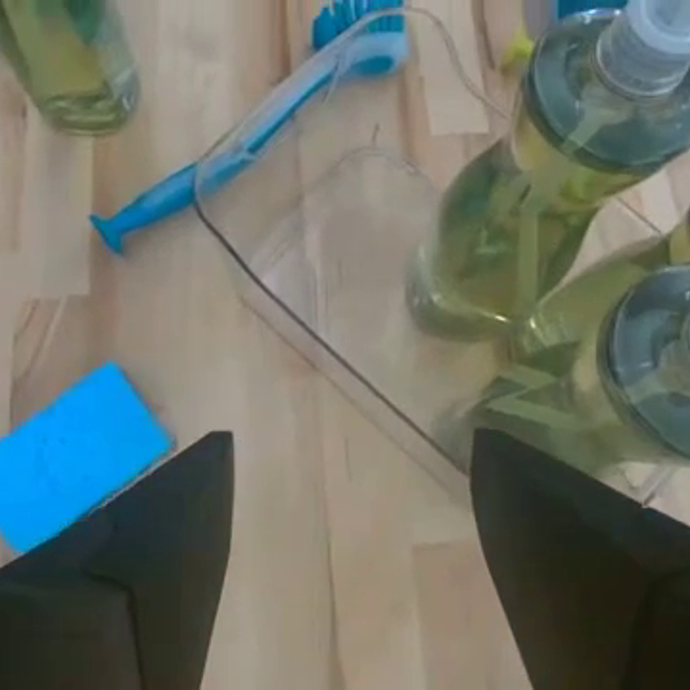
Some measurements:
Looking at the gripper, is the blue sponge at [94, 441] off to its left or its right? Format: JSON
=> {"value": "left"}
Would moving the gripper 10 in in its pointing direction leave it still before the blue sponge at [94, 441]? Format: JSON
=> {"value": false}
